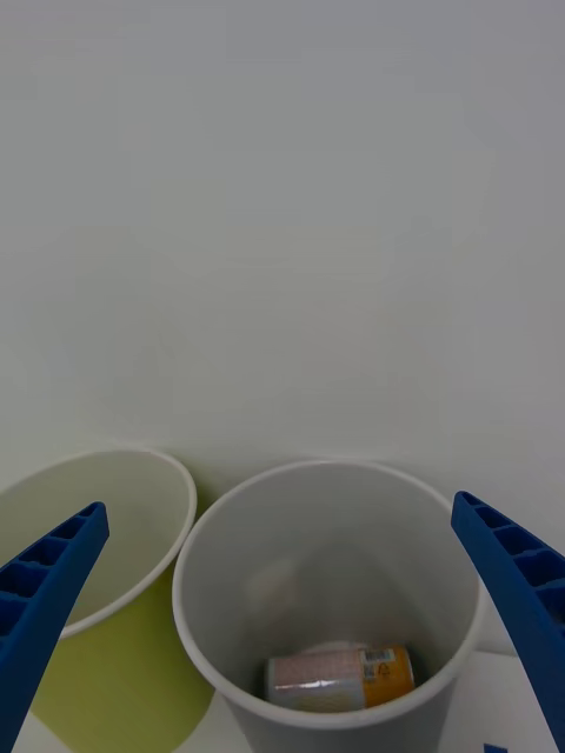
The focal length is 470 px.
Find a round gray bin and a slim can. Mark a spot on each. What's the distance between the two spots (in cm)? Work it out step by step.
Round gray bin: pixel (223, 658), depth: about 34.6 cm
Slim can: pixel (341, 673), depth: about 38.0 cm
Difference across the image: about 10.0 cm
Depth difference = 38.0 - 34.6 = 3.4 cm
Total distance = sqrt(difference across the image^2 + depth difference^2) = sqrt(10.0^2 + 3.4^2) = 10.6 cm
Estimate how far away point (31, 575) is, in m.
0.106
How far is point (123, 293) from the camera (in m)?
0.380
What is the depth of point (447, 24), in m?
0.255
